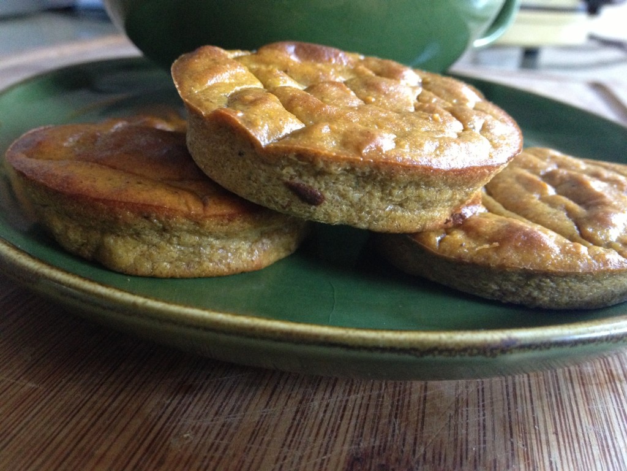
Question: How far off is the golden brown baked cake seen at (342,135) from whoever took this picture, in centimeters? Roughly is fine.
Answer: 18

Question: How long does the golden brown baked cake seen at (342,135) measure from end to end, in centimeters? Roughly is fine.
Answer: 7

